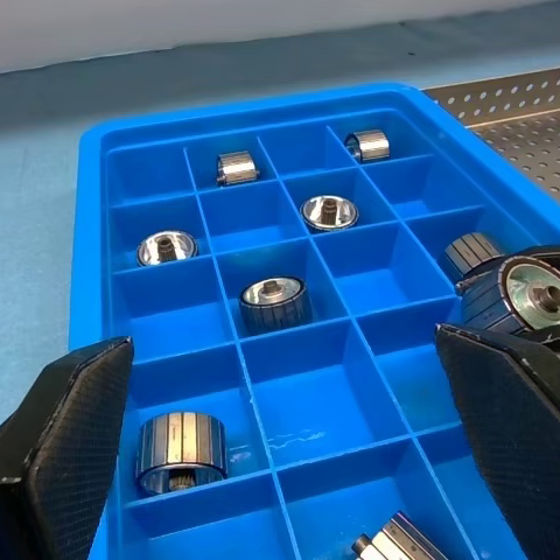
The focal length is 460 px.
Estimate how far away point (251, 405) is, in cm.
19.9
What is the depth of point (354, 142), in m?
0.332
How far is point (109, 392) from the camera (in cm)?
8.7
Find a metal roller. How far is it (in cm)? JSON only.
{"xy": [183, 443], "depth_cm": 17.9}
